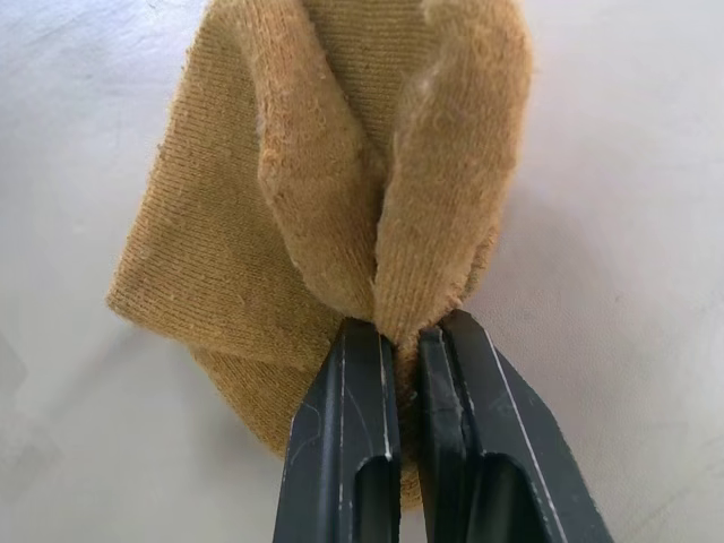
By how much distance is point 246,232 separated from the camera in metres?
0.093

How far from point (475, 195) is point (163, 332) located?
0.070 meters

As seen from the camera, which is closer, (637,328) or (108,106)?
(637,328)

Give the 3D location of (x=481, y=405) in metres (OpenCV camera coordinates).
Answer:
(0.017, 0.019, 0.062)

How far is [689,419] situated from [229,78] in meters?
0.112

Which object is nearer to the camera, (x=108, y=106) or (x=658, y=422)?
(x=658, y=422)

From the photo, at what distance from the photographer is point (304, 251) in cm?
8.0

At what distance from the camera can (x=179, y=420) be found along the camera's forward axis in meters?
0.106

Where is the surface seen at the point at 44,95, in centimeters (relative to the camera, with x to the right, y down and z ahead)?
(-11.0, -6.2, 15.4)

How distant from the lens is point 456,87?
0.060 meters

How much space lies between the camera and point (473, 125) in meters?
0.061

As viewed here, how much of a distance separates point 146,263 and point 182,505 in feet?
0.180

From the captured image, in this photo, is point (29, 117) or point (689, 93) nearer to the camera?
point (689, 93)

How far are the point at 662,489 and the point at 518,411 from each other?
0.047 m

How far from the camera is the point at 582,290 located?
9.7 centimetres

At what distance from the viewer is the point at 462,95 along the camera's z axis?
0.198ft

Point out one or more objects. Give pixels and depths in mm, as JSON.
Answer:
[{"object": "mustard yellow sock", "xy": [329, 192], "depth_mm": 76}]

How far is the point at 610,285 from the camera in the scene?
3.82 inches
